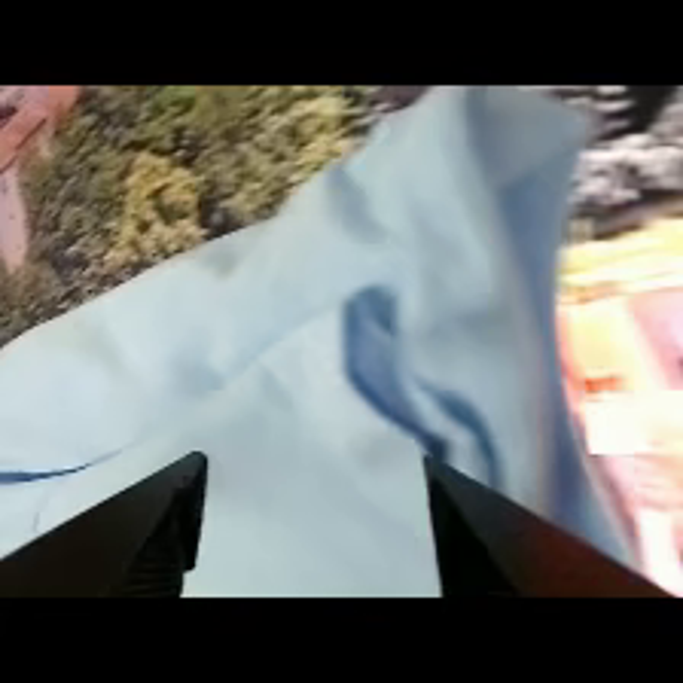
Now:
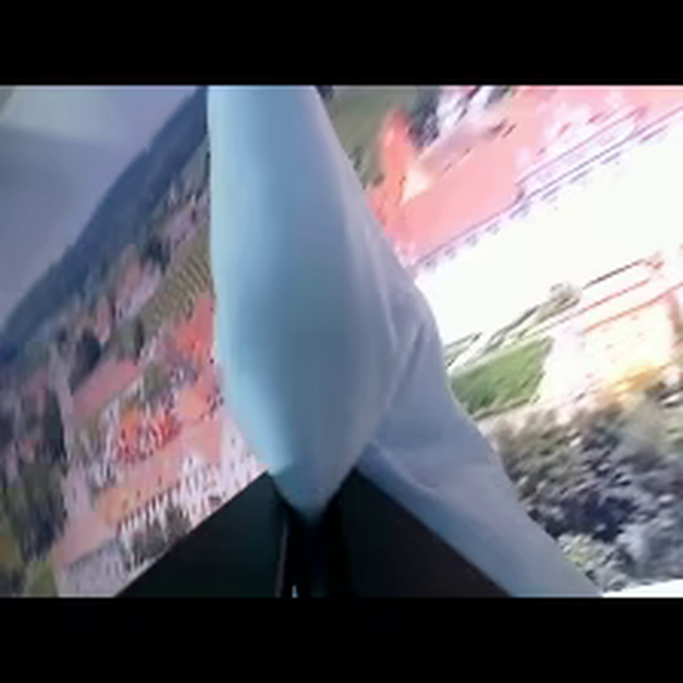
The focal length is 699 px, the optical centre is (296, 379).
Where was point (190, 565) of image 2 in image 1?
on the gripper
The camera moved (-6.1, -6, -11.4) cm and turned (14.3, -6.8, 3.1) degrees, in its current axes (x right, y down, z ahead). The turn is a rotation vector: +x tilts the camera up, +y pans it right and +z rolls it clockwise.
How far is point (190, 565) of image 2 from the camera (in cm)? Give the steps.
Match in image 1: it moves with the camera, so can't triangulate
Estimated depth: about 13.1 cm
